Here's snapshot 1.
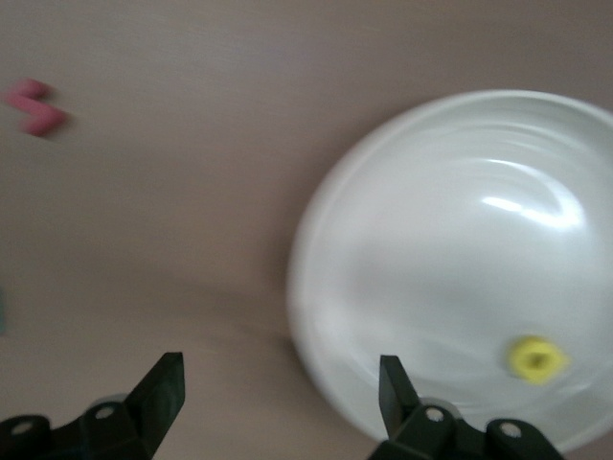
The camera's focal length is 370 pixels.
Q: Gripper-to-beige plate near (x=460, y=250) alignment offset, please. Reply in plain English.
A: 0.094m right and 0.044m up in the gripper's frame.
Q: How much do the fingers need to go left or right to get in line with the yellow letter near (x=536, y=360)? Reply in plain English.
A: 0.140m right.
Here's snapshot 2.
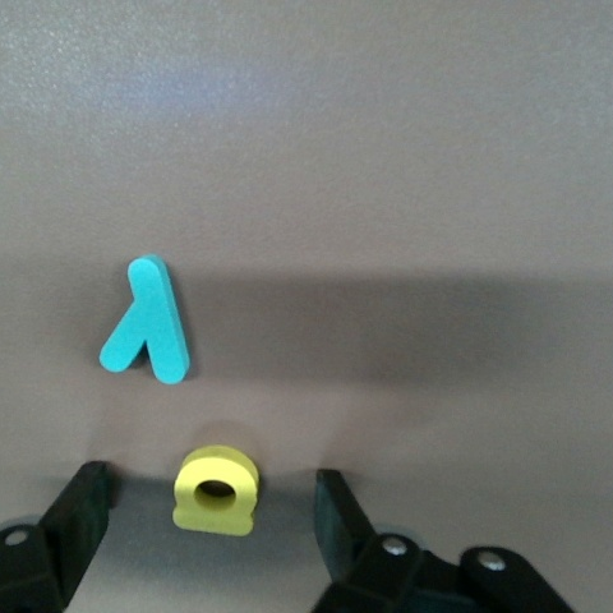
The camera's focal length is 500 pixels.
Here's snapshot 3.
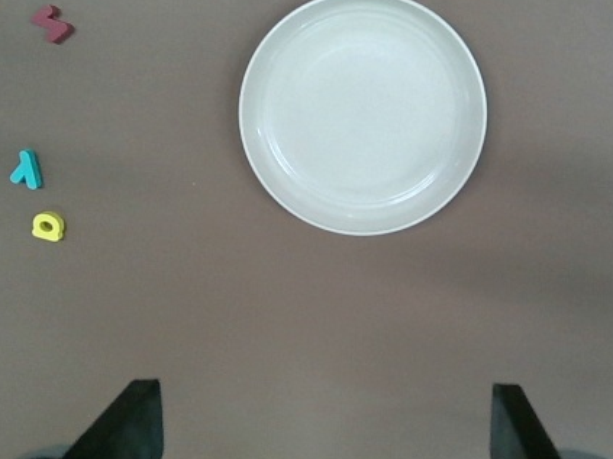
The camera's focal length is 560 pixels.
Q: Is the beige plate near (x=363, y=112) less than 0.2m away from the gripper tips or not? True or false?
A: false
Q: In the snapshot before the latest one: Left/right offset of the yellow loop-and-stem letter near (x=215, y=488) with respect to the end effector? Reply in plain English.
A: It's 0.001m right.
